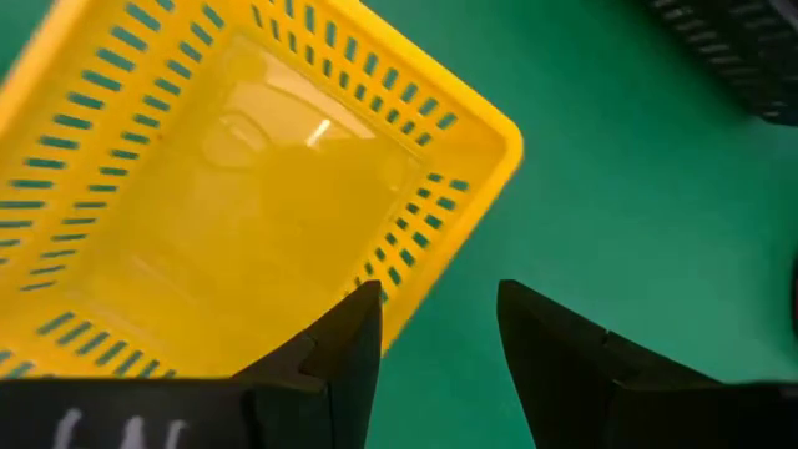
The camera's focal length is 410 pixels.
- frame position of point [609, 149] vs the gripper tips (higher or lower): higher
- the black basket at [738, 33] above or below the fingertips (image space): above
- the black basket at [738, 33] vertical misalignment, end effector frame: up: 7.0 cm
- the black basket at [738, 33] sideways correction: right: 10.6 cm
